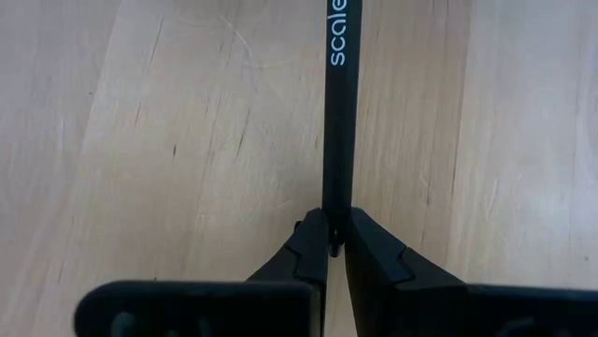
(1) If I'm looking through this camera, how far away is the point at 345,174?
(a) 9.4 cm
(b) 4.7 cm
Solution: (a)
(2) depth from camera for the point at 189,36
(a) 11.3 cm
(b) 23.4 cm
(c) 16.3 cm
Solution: (a)
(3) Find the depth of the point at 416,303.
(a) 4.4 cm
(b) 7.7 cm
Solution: (a)
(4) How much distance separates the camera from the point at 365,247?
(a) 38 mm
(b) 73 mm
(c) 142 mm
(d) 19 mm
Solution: (b)
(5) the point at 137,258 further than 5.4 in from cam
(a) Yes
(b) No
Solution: (b)
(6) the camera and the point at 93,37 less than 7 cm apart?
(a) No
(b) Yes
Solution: (a)
